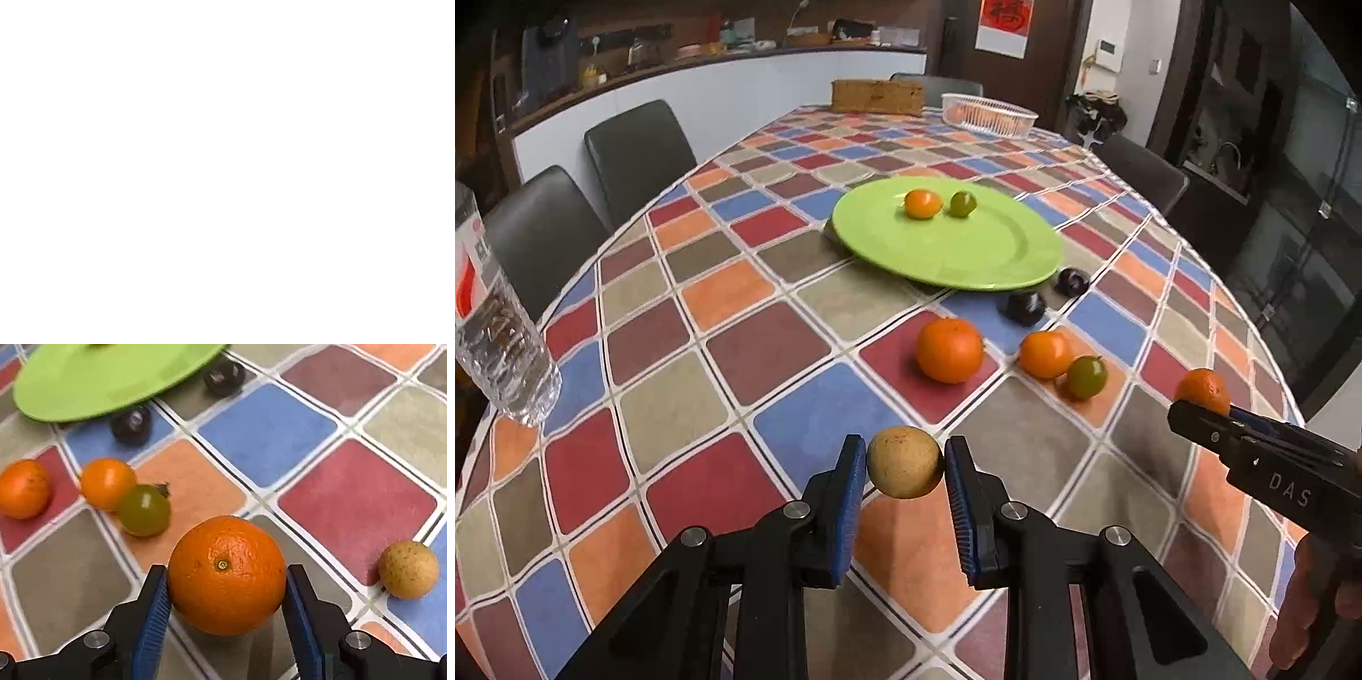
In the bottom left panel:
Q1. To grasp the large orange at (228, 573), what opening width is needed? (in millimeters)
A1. approx. 38mm

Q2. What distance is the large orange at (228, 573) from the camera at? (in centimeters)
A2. approx. 10.0cm

